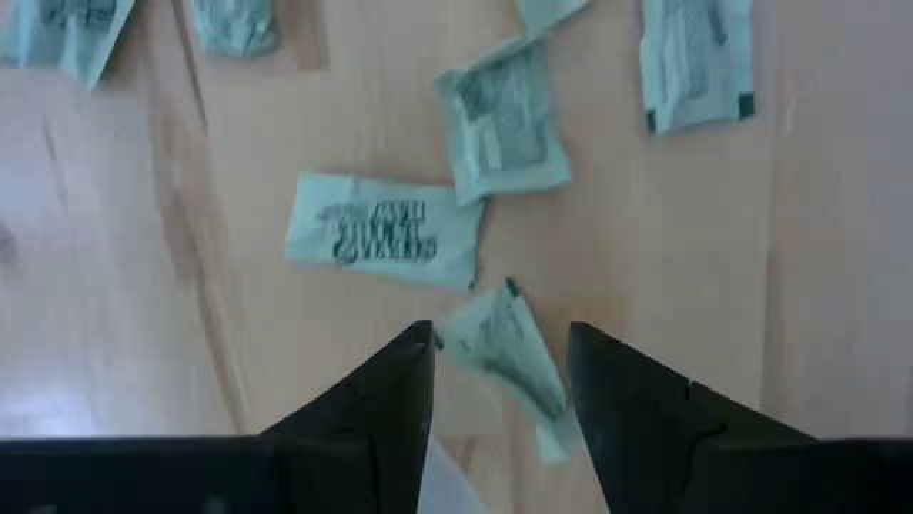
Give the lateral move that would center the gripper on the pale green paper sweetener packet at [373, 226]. 1.5 inches to the left.
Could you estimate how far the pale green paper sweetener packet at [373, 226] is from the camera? 5.7 inches.
